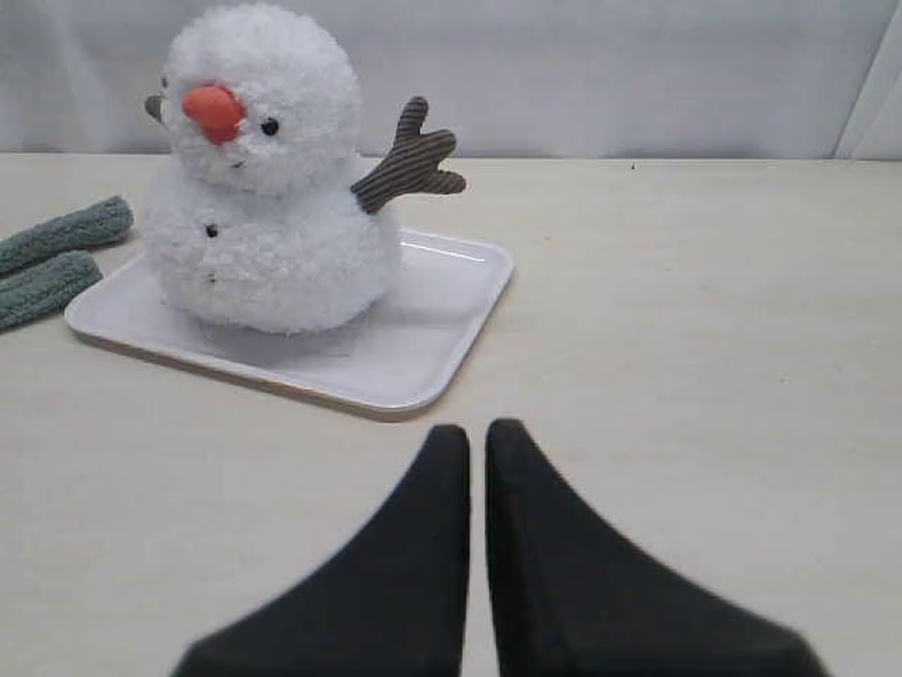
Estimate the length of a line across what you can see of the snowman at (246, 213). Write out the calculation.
Real size ~ 16.8 cm
Edges: (180, 307), (351, 68)
Apparent size = sqrt((351 - 180)**2 + (307 - 68)**2) = 294 px
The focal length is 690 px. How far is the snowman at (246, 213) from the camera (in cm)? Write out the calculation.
Distance from the camera = focal length * real size / apparent size = 690 * 16.8 / 294 = 39.4 cm
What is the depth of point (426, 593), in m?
0.066
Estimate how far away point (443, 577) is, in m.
0.069
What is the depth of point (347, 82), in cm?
37.7
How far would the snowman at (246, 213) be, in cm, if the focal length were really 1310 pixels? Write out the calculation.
Distance from the camera = focal length * real size / apparent size = 1310 * 16.8 / 294 = 74.9 cm
